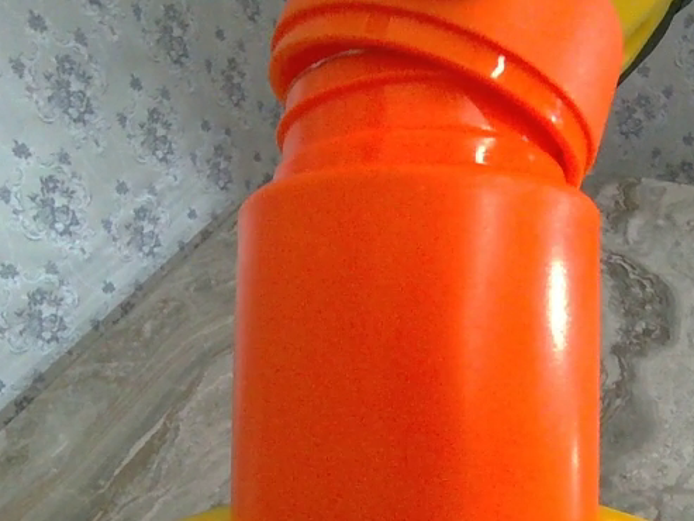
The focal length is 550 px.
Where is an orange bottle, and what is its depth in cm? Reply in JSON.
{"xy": [414, 504], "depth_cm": 5.8}
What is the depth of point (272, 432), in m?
0.063
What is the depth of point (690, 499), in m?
0.318
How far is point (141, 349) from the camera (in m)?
0.443
